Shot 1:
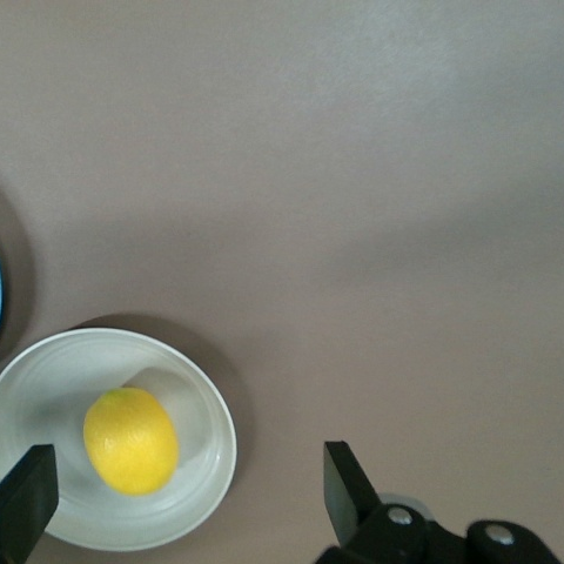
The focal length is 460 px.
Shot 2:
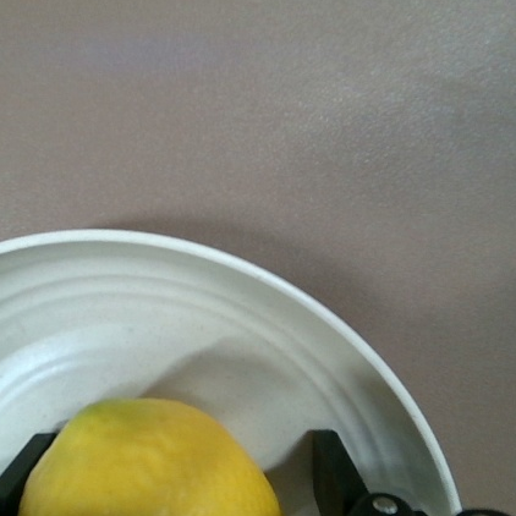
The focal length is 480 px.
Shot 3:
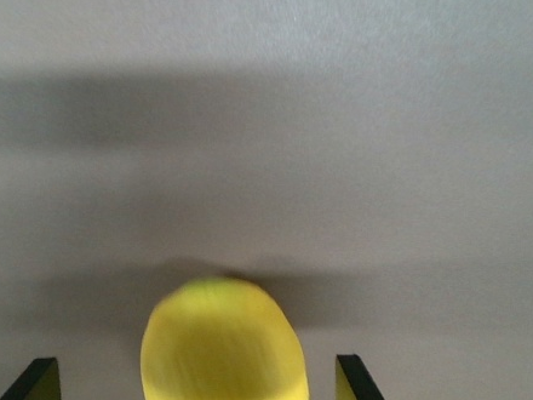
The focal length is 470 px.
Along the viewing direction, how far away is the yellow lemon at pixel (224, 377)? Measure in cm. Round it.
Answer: 15 cm
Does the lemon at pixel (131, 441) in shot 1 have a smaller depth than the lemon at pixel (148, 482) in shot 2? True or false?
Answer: False
